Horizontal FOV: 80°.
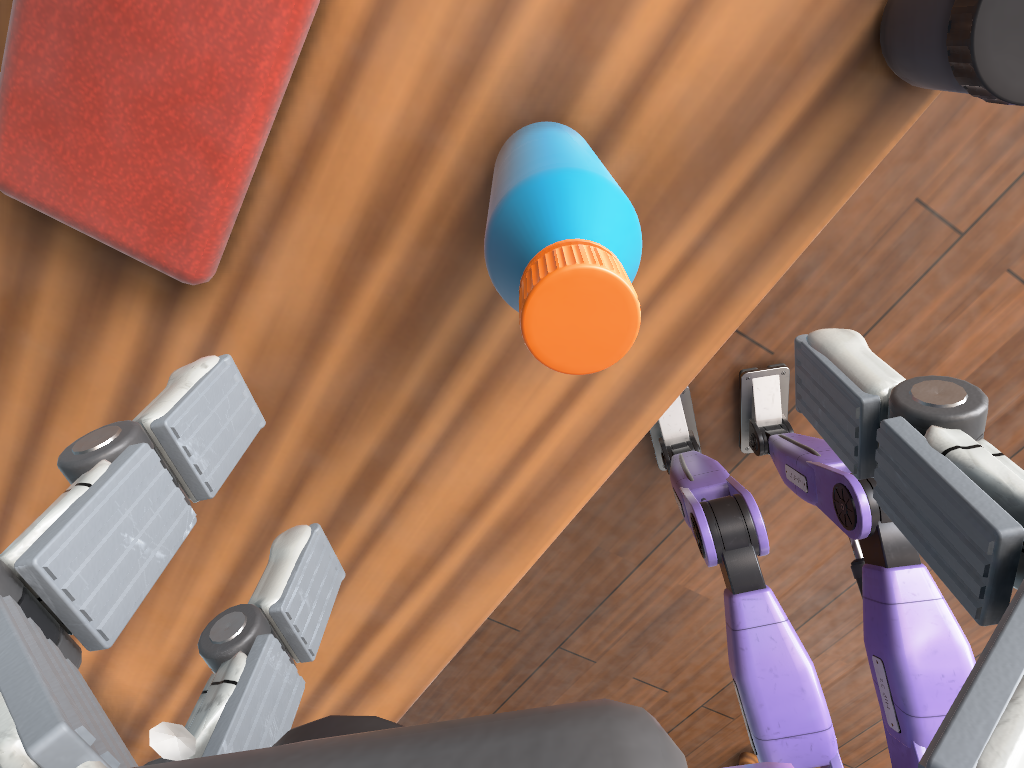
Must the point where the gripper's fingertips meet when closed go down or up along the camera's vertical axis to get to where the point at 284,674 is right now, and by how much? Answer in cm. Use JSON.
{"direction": "down", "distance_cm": 5.6}

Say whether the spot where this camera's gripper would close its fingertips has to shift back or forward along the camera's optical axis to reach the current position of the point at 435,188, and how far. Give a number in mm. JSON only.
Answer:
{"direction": "forward", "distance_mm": 185}

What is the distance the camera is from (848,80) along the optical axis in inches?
12.28

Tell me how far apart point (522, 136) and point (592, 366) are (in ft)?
0.558

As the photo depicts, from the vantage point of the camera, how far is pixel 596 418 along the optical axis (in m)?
0.413

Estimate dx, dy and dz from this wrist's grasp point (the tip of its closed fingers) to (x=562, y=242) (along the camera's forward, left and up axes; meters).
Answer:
(0.017, -0.009, 0.050)

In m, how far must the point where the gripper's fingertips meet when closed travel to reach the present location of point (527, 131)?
0.197

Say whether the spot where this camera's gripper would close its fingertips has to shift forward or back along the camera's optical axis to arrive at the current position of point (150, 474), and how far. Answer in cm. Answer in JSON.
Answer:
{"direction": "back", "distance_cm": 4.2}

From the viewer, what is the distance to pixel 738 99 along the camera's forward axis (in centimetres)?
31.6

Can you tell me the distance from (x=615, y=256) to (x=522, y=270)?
0.031 metres

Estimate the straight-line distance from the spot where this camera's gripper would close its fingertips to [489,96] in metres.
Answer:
0.228

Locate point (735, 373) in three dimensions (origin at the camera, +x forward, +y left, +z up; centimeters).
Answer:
(128.3, -47.1, 2.2)

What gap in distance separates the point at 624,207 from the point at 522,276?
0.163ft

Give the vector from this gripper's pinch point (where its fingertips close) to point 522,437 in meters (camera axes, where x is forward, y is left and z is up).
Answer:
(0.267, -0.002, -0.027)

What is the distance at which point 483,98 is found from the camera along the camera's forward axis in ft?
1.037

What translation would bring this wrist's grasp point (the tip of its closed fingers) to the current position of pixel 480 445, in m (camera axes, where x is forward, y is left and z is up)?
(0.270, 0.027, -0.032)

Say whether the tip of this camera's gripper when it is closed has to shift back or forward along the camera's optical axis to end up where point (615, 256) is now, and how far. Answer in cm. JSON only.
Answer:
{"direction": "forward", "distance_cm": 1.9}

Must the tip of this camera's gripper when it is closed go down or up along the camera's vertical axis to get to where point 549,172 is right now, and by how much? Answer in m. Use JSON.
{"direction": "up", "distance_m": 0.080}

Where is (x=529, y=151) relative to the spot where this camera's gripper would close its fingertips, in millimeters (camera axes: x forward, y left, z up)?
(91, -2, 104)

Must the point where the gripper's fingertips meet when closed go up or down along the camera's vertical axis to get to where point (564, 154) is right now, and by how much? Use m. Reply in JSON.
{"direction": "up", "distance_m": 0.095}
